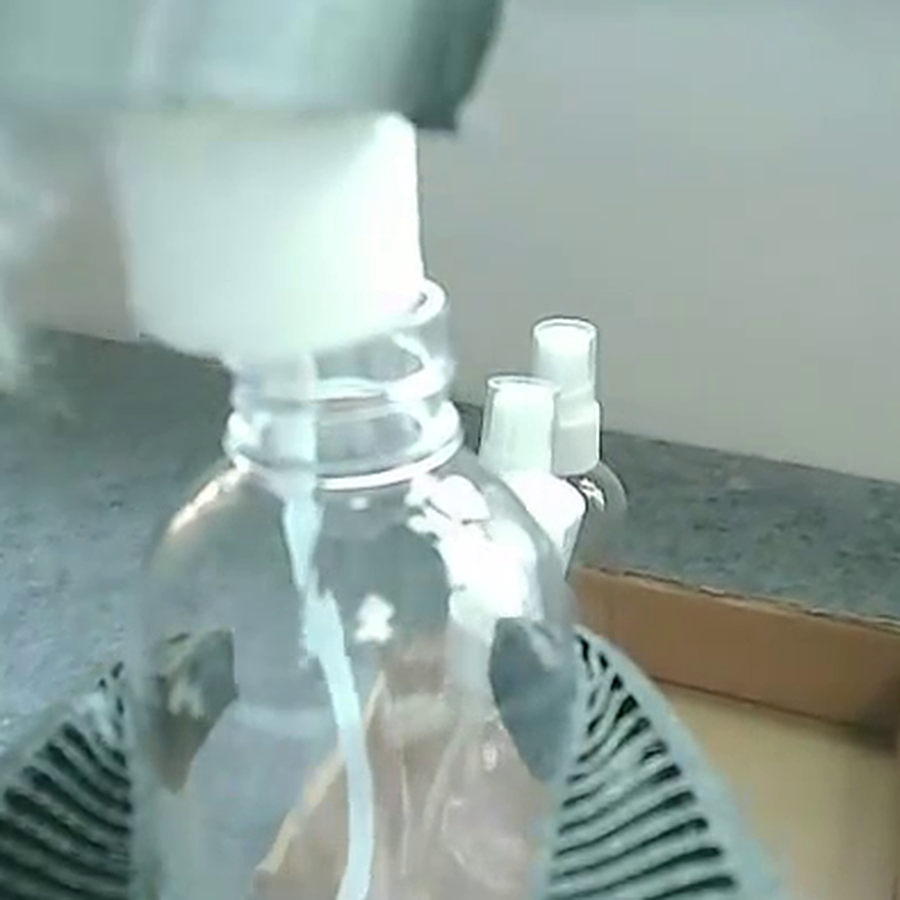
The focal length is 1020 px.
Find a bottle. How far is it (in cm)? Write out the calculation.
Position in the image: (352, 768)
Opposite edges: (129, 649), (571, 626)
Size in pixels = √((571 - 129)² + (649 - 626)²) = 443 px
Real size ≈ 4.5 cm
Depth = focal length × real size / size in pixels = 1020 × 4.5 / 443 = 10.4 cm
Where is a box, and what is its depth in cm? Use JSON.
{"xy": [819, 712], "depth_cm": 33.4}
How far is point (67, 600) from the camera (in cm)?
42.1
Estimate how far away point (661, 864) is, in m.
0.087
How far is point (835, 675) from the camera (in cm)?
32.6
